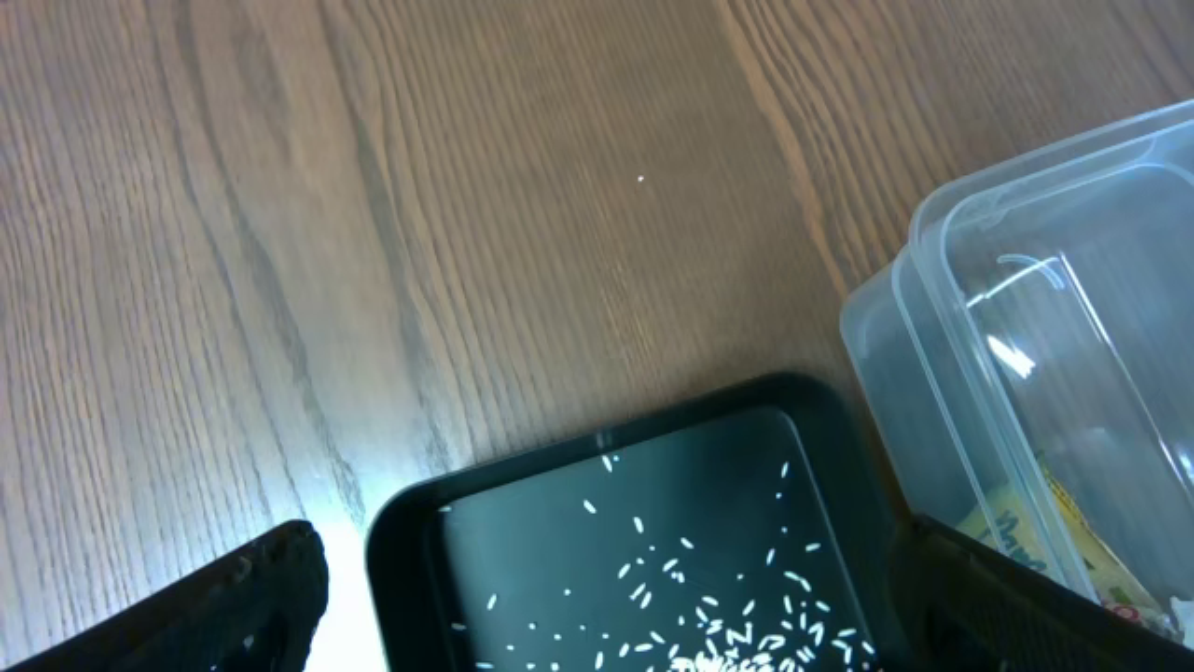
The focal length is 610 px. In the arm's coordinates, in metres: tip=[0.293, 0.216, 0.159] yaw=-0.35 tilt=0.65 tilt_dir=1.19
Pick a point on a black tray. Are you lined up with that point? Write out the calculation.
Black tray: at (491, 532)
Spot straight below the gripper: (588, 494)
Offset right in the image ≈ -0.041 m
Offset up in the image ≈ -0.016 m
Image right, in the arm's axes = (cos(yaw), sin(yaw)) = (cos(-0.35), sin(-0.35)) = (0.939, -0.343)
Image up, in the arm's axes = (-sin(yaw), cos(yaw)) = (0.343, 0.939)
Move = offset right × image right + offset up × image up = -0.041 × (0.939, -0.343) + (-0.016) × (0.343, 0.939) = (-0.044, -0.001) m
Goal = tip + move = (0.293, 0.216) + (-0.044, -0.001) = (0.249, 0.215) m
Distance to move = √((-0.044)² + (-0.001)²) = 0.044 m
Lined up (within 0.02 m)? 0.044 ≥ 0.02, so no
